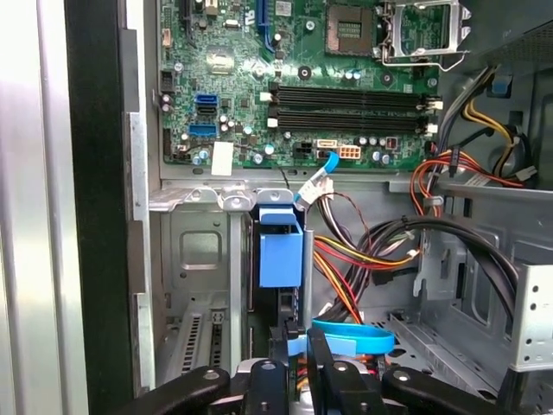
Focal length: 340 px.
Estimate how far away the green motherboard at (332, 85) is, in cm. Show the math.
Real span ≈ 24.4 cm
Opposite edges: (160, 85), (436, 85)
Span in the image = 436 - 160 = 276 px
Distance = focal length * real span / span in the image = 340 * 24.4 / 276 = 30.1 cm
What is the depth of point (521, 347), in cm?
18.7
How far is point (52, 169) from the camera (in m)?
0.293
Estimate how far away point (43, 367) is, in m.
0.314
